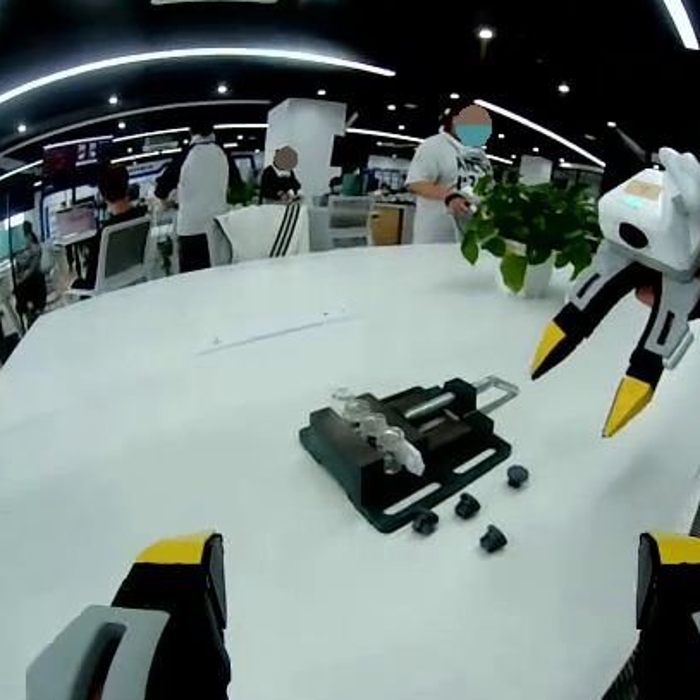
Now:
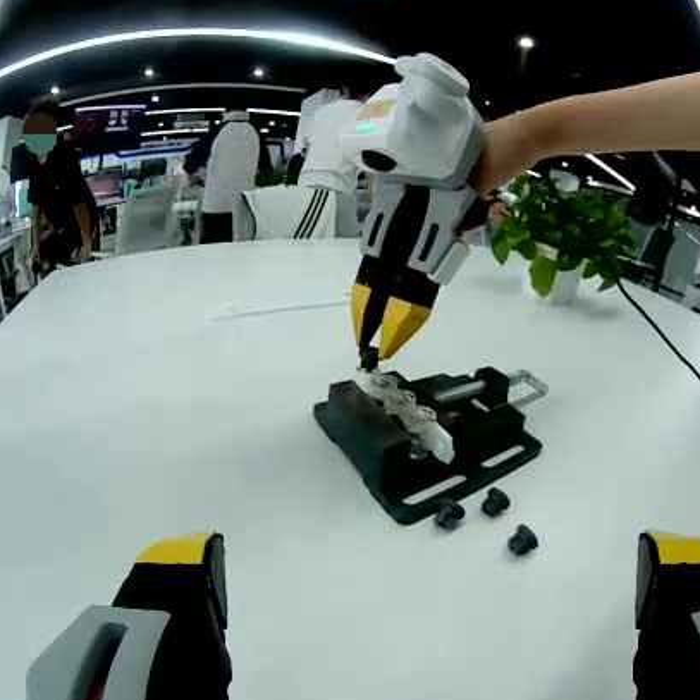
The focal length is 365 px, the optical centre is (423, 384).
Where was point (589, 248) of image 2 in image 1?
[556, 240]
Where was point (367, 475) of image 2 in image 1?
[350, 491]
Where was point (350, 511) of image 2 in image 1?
[335, 525]
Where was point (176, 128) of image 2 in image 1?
[145, 151]
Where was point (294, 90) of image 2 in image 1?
[259, 102]
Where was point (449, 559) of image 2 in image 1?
[427, 562]
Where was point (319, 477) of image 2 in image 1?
[308, 497]
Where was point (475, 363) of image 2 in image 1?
[445, 373]
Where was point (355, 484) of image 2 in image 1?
[339, 500]
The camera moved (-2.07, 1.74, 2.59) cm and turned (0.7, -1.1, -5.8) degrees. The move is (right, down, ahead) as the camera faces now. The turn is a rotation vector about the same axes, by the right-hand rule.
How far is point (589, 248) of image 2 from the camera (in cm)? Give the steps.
Match in image 1: (556, 240)
Lens distortion: too large to triangulate
Depth by eye ≈ 70.3 cm
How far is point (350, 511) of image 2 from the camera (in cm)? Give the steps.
Match in image 1: (335, 525)
Lens distortion: too large to triangulate
Depth by eye ≈ 22.3 cm
